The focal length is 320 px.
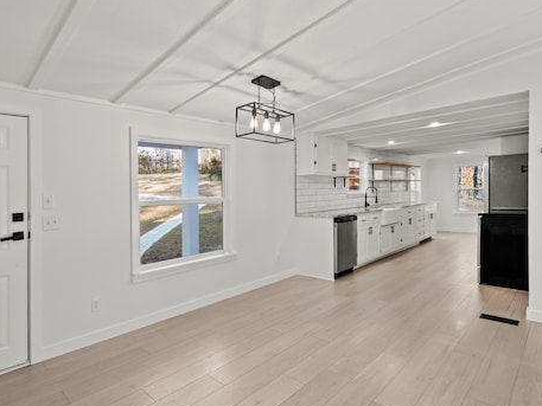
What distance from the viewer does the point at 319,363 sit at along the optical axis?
253cm

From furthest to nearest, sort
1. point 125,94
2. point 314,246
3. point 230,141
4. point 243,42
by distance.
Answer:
1. point 314,246
2. point 230,141
3. point 125,94
4. point 243,42

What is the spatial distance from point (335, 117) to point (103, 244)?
337 centimetres

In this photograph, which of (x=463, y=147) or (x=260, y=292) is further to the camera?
(x=463, y=147)

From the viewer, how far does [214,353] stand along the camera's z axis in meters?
2.70

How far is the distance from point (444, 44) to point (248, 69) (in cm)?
169

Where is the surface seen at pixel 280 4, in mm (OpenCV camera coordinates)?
(51, -1164, 1832)

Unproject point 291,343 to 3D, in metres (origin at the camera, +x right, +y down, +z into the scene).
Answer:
(0.17, 1.23, 2.86)

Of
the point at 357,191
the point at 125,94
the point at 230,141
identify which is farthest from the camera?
the point at 357,191

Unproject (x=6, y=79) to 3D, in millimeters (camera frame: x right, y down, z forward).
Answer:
(-1981, -923, 2303)

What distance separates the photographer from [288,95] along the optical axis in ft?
11.2

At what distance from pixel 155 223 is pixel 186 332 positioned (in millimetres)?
1212

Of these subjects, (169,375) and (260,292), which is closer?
(169,375)

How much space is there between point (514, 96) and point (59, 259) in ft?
15.2

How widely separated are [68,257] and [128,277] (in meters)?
0.60

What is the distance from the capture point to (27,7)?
5.12 ft

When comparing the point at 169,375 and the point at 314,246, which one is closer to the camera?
the point at 169,375

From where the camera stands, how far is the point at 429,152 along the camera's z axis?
8.12 metres

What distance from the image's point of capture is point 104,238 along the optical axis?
9.65 feet

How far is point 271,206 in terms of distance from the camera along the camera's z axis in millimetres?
4694

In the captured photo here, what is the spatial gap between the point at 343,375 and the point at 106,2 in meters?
2.76

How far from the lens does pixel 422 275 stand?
502cm

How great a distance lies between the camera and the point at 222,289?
4.01 m
